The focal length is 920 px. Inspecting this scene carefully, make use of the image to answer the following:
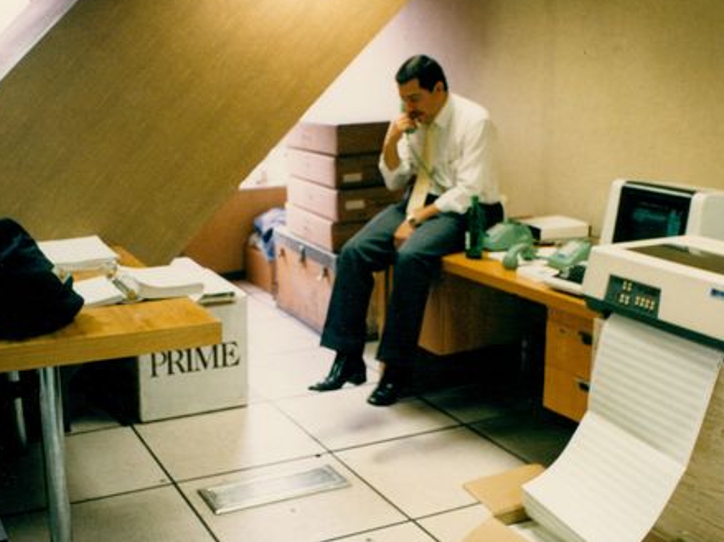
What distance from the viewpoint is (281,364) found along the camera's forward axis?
4584 mm

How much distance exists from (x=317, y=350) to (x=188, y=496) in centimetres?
165

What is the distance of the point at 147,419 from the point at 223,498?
2.57 feet

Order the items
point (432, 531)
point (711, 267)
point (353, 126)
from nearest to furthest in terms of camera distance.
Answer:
point (711, 267)
point (432, 531)
point (353, 126)

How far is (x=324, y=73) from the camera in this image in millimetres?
4022

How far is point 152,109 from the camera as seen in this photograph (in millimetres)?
3727

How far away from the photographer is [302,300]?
525cm

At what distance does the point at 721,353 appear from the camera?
2302 mm

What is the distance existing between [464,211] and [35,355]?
205 centimetres

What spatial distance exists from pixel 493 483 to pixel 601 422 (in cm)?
35

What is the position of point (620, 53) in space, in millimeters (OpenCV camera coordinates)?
(1102, -927, 3901)

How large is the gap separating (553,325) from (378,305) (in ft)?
4.30

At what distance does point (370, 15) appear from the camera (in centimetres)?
408

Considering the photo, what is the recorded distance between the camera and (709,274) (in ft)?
7.85

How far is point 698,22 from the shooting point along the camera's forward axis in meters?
3.54

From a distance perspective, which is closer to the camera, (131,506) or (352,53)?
(131,506)

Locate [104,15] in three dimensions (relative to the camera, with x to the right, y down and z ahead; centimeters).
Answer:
(-100, -99, 354)

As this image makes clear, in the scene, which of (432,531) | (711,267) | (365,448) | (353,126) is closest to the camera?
(711,267)

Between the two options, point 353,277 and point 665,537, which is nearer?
point 665,537

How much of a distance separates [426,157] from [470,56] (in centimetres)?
92

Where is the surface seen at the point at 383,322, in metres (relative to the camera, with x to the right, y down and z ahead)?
(0.09, 0.23, 4.08)

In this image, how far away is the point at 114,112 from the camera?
3.66 metres

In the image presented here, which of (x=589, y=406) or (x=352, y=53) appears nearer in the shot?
(x=589, y=406)
